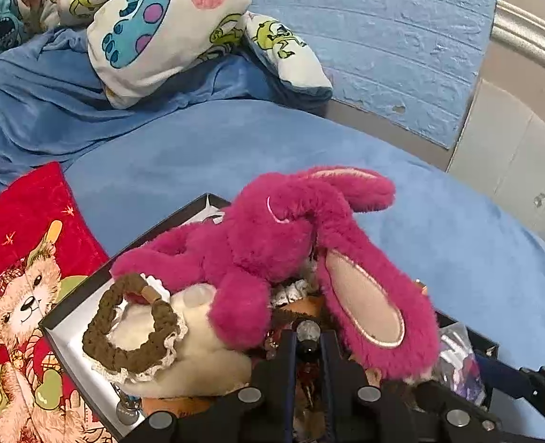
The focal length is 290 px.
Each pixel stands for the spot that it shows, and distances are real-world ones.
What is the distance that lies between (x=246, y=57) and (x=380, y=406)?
76.4 cm

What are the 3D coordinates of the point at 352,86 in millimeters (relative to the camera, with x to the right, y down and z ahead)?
(188, -343, 655)

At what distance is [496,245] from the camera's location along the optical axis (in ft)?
1.090

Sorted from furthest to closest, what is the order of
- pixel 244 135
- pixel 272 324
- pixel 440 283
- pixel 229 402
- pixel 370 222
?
pixel 244 135, pixel 370 222, pixel 440 283, pixel 272 324, pixel 229 402

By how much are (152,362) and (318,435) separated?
0.327 ft

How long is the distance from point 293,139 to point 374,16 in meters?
0.378

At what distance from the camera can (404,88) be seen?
56.2cm

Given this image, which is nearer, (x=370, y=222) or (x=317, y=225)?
(x=317, y=225)

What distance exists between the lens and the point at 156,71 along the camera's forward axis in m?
0.521

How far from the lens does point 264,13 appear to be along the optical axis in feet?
2.271

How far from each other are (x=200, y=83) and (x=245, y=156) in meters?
0.310

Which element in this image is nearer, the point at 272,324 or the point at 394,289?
the point at 394,289

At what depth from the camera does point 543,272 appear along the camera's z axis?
0.284 metres

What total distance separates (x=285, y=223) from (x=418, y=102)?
1.843ft

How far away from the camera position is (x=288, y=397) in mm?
73

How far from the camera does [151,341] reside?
0.150 meters

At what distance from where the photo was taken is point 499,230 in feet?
1.147

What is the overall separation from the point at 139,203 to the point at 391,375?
1.160 feet

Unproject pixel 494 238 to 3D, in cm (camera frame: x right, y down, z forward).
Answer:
(32.5, 1.5, 34.0)

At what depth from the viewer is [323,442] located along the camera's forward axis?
111mm

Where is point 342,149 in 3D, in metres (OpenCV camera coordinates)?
(0.117, -0.127, 0.485)

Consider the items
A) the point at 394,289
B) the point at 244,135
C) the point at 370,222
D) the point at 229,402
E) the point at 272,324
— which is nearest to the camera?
the point at 229,402

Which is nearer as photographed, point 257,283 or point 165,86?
point 257,283
